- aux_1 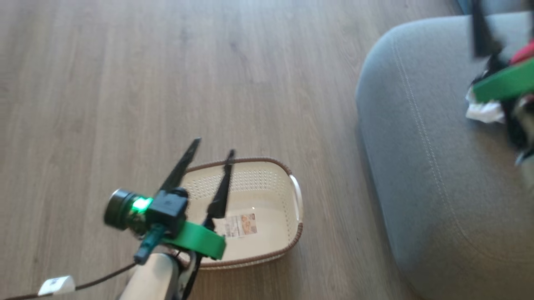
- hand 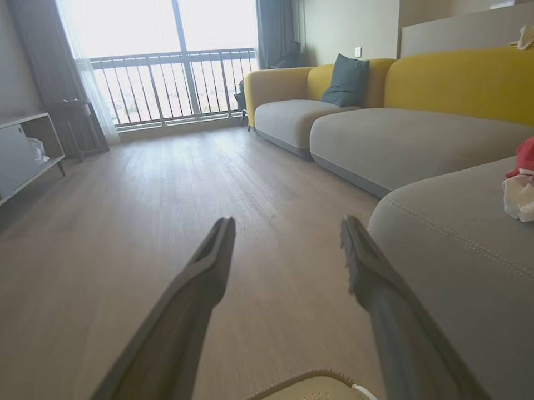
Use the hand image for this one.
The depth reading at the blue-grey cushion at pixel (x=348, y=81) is 6 ft.
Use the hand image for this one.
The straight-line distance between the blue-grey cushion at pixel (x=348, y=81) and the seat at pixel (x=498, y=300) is 6 ft.
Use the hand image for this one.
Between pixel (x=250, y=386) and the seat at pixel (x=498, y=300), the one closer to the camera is the seat at pixel (x=498, y=300).
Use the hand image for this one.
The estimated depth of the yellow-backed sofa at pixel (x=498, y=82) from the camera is 3 ft.
